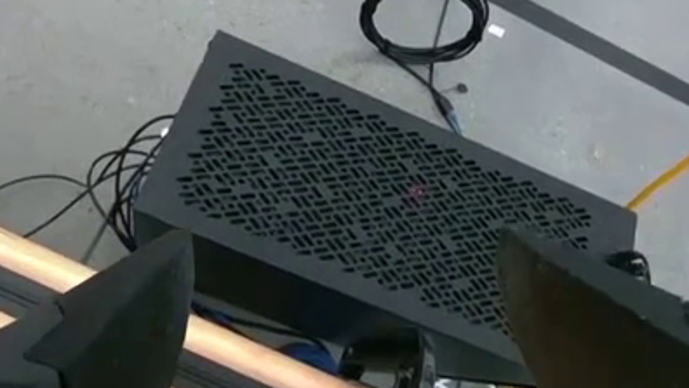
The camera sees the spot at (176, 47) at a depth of 1.264 m.
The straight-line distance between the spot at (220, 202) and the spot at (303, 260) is 0.112 m.
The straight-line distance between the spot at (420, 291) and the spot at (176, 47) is 0.887 m.
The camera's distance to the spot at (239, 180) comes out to 0.630 m.
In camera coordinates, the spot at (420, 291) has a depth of 0.666 m.
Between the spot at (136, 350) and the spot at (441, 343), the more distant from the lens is the spot at (441, 343).
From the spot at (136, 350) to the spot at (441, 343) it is 0.657 m.
